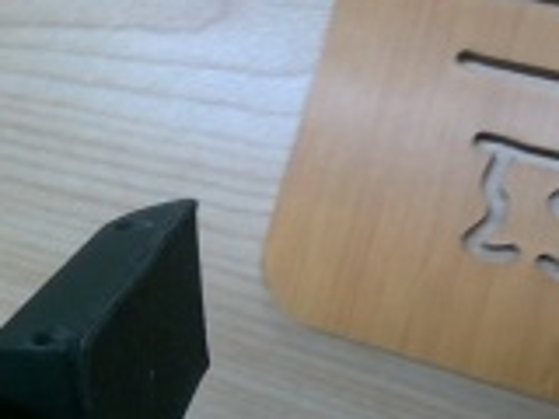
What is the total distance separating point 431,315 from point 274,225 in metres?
0.04

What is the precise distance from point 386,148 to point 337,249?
2.2 cm

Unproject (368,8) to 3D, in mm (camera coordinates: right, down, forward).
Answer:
(19, -41, 155)

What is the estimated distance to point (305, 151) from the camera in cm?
15.6

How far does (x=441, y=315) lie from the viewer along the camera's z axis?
5.53 inches

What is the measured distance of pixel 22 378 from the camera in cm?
6.9

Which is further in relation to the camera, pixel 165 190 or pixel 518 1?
pixel 165 190

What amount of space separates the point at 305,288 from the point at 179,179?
3.7cm

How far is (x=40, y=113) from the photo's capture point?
17.9 cm

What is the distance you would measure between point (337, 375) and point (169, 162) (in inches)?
2.27

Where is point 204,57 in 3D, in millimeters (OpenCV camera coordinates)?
(-15, -33, 167)

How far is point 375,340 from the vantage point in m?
0.14

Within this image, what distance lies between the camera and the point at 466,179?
0.470 feet

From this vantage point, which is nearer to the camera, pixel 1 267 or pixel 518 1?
pixel 518 1

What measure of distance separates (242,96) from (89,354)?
0.10 m

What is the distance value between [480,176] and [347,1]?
4.6cm

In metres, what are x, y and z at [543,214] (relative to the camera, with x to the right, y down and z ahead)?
(0.049, 0.001, 0.137)

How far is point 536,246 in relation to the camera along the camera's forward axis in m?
0.14

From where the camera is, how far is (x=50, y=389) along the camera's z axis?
69 millimetres

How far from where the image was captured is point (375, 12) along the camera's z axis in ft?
0.51

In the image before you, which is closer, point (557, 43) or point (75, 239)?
point (557, 43)
